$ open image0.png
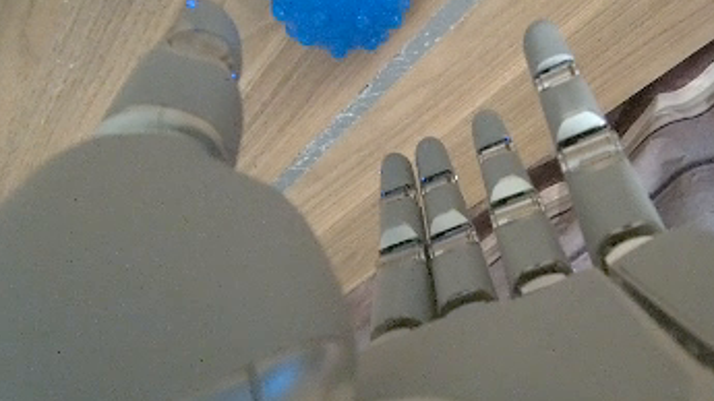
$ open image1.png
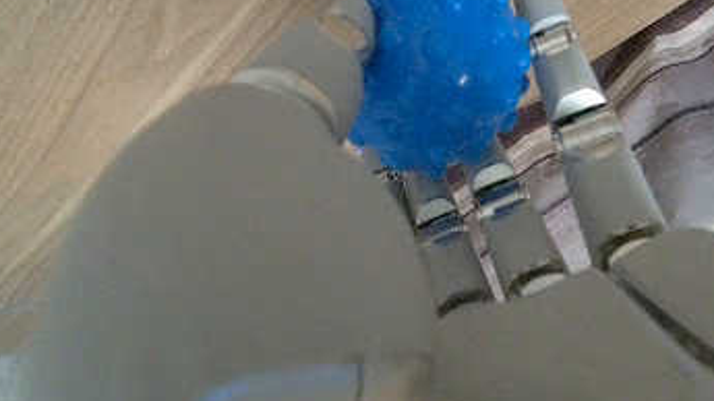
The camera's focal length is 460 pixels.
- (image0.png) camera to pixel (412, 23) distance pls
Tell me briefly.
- I'd say 269 mm.
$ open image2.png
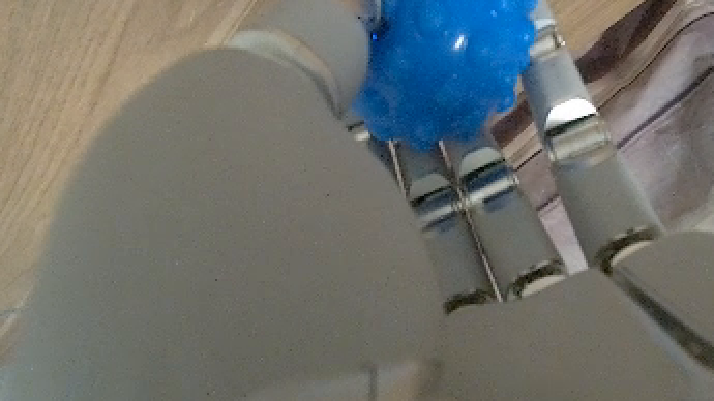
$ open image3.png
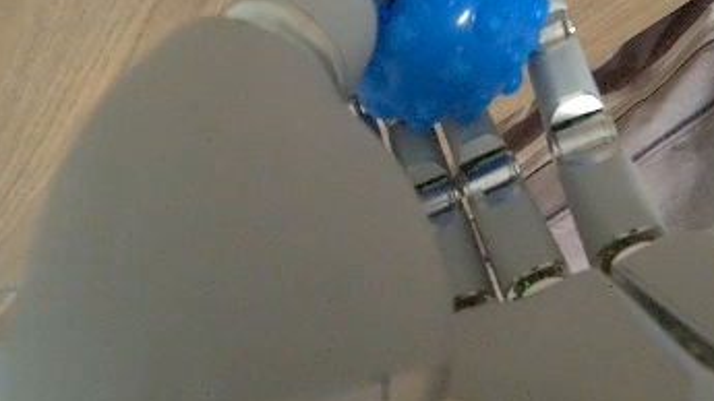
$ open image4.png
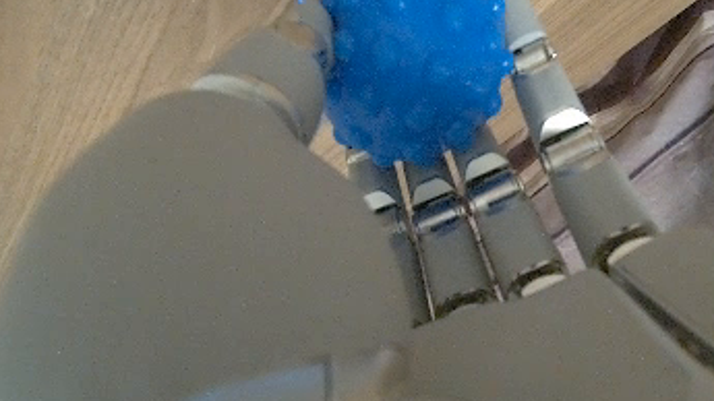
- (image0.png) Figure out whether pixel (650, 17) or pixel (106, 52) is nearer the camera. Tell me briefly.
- Pixel (106, 52), I think.
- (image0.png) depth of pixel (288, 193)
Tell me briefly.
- Looks like 396 mm.
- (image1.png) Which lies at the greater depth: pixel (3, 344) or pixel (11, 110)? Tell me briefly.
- Pixel (3, 344), I'd say.
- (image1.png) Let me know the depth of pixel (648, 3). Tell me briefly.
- Around 365 mm.
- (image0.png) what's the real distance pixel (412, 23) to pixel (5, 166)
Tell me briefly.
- Around 232 mm, point to point.
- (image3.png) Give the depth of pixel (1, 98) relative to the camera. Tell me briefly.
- It's roughly 275 mm from the lens.
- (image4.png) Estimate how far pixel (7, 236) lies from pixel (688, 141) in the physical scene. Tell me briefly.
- ~537 mm
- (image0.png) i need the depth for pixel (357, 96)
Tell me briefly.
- Maybe 312 mm.
